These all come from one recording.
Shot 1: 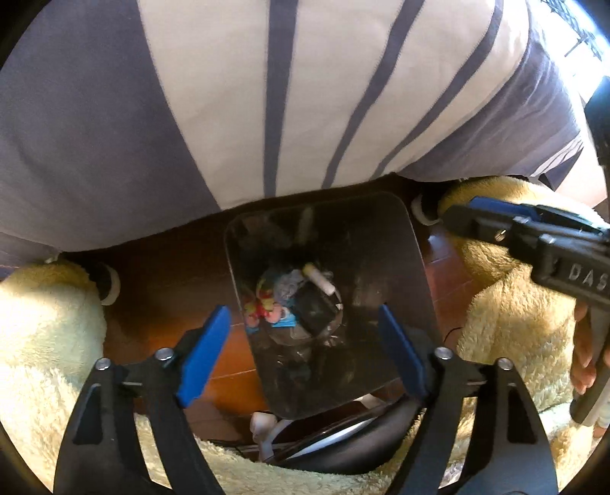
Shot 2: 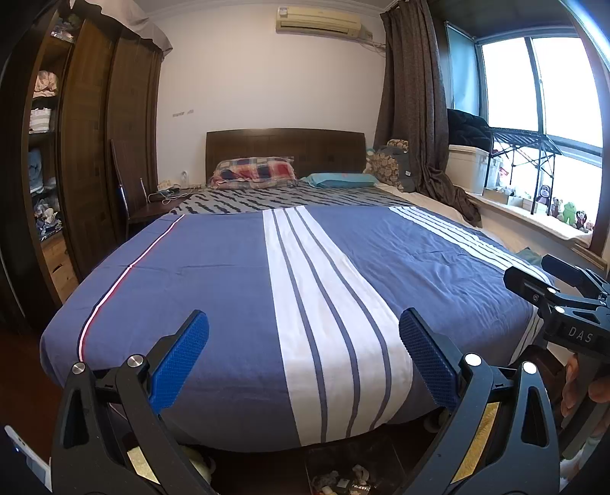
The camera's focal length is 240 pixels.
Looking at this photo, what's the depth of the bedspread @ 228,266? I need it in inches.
21.6

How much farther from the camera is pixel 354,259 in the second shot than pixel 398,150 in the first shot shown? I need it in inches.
16.4

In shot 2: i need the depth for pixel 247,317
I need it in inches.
14.8

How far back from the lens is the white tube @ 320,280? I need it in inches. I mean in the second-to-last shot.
15.5

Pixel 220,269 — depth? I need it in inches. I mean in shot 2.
20.9

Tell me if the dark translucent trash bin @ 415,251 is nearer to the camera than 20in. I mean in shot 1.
Yes.

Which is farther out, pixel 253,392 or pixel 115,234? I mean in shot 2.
pixel 115,234

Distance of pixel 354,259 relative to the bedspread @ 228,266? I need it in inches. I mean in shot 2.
12.4

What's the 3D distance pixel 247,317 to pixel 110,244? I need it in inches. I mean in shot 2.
60.5

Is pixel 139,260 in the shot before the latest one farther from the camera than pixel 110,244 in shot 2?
No.

